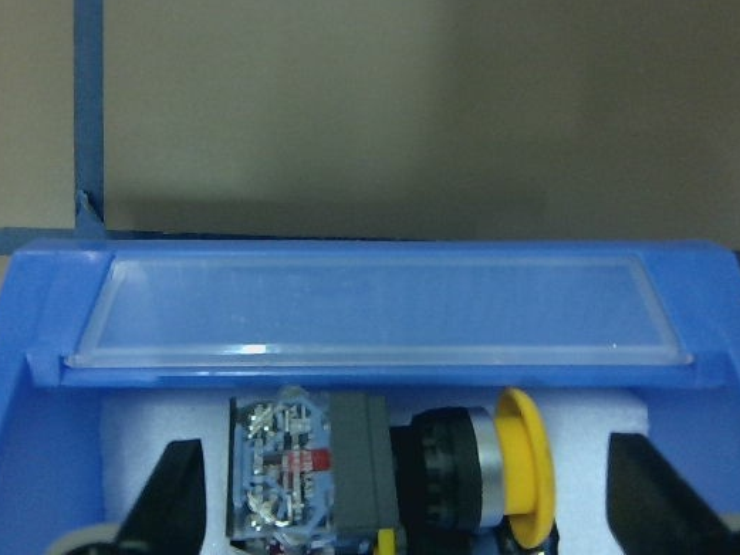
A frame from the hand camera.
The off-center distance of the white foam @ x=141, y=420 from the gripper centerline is 7.7 centimeters to the left.
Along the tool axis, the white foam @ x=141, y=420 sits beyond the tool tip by 4.3 centimeters.
